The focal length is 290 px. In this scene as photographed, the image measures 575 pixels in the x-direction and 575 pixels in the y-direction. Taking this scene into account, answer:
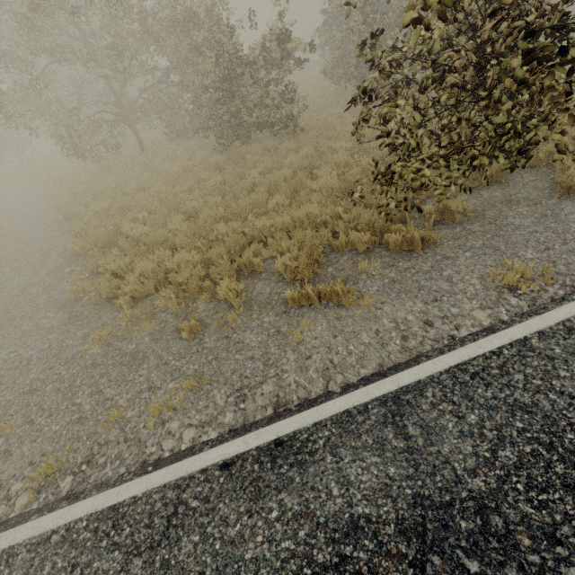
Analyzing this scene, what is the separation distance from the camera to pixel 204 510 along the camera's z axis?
267cm

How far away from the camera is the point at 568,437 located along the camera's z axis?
8.00ft

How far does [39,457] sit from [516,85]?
653 cm

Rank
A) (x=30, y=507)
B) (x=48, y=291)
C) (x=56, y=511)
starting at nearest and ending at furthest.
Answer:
(x=56, y=511)
(x=30, y=507)
(x=48, y=291)

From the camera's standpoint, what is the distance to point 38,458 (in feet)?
12.1

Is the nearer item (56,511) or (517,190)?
(56,511)

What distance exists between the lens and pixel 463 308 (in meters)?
3.91

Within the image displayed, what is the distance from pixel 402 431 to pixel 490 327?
5.97 feet

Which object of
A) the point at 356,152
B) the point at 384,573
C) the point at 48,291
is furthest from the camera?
the point at 356,152

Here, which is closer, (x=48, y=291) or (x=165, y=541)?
(x=165, y=541)

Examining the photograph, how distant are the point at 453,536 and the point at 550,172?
23.2 ft

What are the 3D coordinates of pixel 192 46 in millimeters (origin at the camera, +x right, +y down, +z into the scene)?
(-3621, -9217, 10984)

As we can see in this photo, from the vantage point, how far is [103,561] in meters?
2.55

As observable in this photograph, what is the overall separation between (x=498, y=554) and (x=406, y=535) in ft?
1.96

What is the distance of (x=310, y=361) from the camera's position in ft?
12.6

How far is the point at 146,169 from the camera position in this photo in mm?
13172

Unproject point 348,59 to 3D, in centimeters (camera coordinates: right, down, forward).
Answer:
(290, -1090, 1377)

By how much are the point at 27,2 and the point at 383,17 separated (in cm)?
1360

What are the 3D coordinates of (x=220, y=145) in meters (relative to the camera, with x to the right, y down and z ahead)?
(-2.76, -5.83, 11.84)

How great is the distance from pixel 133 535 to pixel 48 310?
6097 mm

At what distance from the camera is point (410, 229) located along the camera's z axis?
536 cm

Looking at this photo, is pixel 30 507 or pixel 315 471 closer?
pixel 315 471

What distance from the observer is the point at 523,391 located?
280cm
